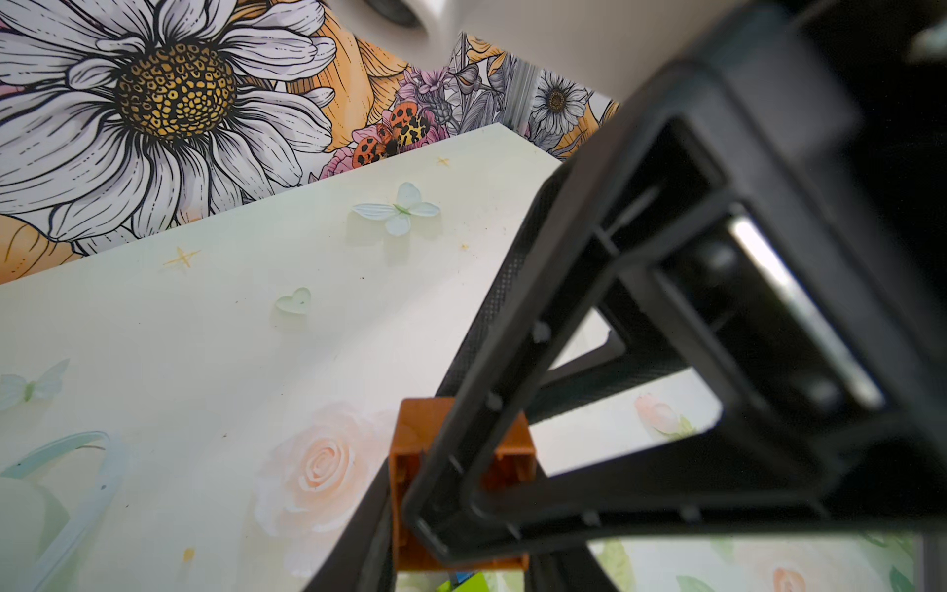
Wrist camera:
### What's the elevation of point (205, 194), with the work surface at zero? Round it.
2 centimetres

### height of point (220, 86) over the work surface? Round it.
13 centimetres

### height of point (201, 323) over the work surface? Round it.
0 centimetres

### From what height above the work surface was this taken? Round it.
30 centimetres

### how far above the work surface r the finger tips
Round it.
19 centimetres

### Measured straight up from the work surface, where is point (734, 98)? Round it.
29 centimetres

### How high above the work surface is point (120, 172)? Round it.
7 centimetres

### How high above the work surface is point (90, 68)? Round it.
16 centimetres

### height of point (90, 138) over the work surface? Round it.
11 centimetres

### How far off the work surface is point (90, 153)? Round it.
9 centimetres

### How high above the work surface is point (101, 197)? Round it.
5 centimetres

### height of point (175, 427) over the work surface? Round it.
0 centimetres

